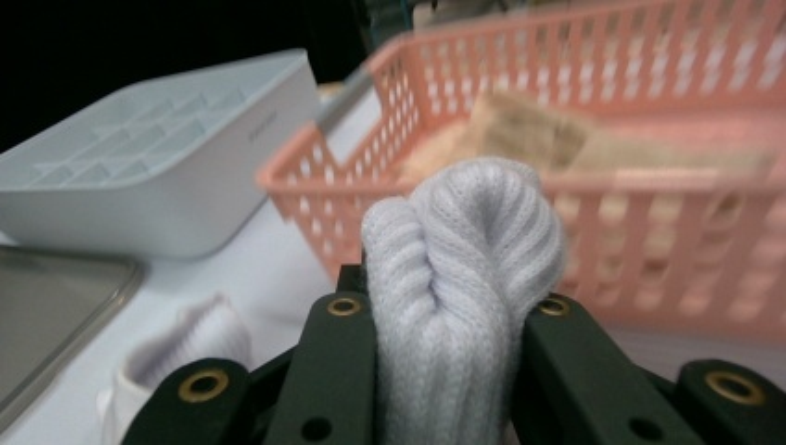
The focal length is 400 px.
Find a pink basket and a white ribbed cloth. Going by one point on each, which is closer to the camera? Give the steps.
Pink basket: at (666, 65), depth: about 27.1 cm
White ribbed cloth: at (466, 241), depth: about 7.8 cm
Comparison: 7.8 < 27.1
Answer: white ribbed cloth
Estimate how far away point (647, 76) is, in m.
0.279
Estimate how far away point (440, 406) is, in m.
0.066
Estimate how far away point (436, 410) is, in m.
0.066
